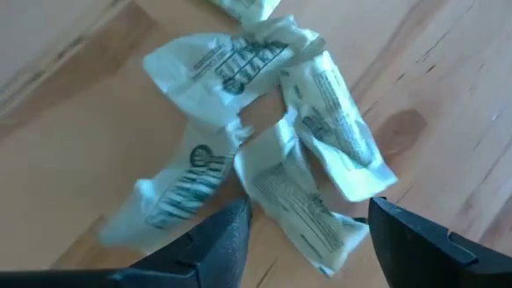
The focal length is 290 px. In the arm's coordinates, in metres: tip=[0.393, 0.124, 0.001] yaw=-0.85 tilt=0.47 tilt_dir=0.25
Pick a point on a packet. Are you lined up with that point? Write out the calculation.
Packet: pixel (325, 233)
Going straight down, the gripper lands at: (313, 207)
Error right in the image ≈ 0.005 m
Error up in the image ≈ -0.010 m
Image right, in the arm's axes = (cos(yaw), sin(yaw)) = (cos(-0.85), sin(-0.85)) = (0.660, -0.751)
Image up, in the arm's axes = (-sin(yaw), cos(yaw)) = (0.751, 0.660)
Move = error right × image right + error up × image up = 0.005 × (0.660, -0.751) + (-0.010) × (0.751, 0.660) = (-0.004, -0.010) m
New position = tip + move = (0.393, 0.124) + (-0.004, -0.010) = (0.389, 0.114) m
Distance to move = √((-0.004)² + (-0.010)²) = 0.011 m
Lined up (within 0.02 m)? 0.011 < 0.02, so yes
